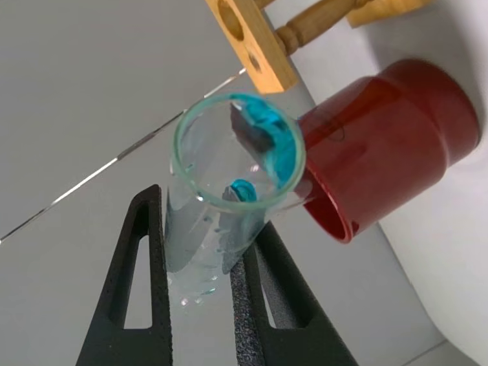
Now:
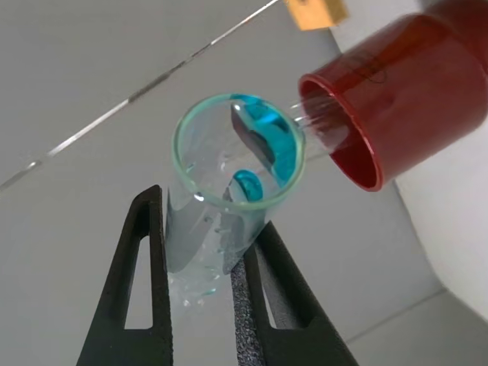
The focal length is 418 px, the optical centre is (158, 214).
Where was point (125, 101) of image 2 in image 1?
[115, 159]
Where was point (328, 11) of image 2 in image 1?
[278, 77]
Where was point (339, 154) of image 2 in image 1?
[311, 204]
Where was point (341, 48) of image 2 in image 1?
[319, 105]
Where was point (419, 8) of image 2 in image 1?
[379, 70]
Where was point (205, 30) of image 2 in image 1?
[189, 92]
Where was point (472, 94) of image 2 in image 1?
[428, 149]
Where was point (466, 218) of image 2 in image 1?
[453, 266]
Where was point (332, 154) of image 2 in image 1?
[305, 205]
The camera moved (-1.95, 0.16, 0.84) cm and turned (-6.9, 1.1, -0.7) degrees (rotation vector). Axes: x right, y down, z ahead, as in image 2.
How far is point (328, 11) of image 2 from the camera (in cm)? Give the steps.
Match in image 1: (278, 77)
Lens distortion: small
With the camera's turn undone = (278, 77) rotated by (6.9, -1.1, 0.7) degrees = (277, 21)
Disparity in x = 277 - 328 = -51 px
Pixels from centre = 277 - 158 = 119 px
Depth = (focal length · move right - pixels from centre · move ahead) / disparity = (418 · (-1.95) - 119 · 0.84) / (-51) = (-815.1 - 99.96) / (-51) = -915.06 / (-51) = 17.9 cm
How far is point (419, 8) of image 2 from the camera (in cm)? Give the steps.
Match in image 1: (379, 70)
Lens distortion: small
With the camera's turn undone = (379, 70) rotated by (6.9, -1.1, 0.7) degrees = (382, 16)
Disparity in x = 382 - 419 = -37 px
Pixels from centre = 382 - 158 = 224 px
Depth = (focal length · move right - pixels from centre · move ahead) / disparity = (418 · (-1.95) - 224 · 0.84) / (-37) = (-815.1 - 188.16) / (-37) = -1003.26 / (-37) = 27.1 cm
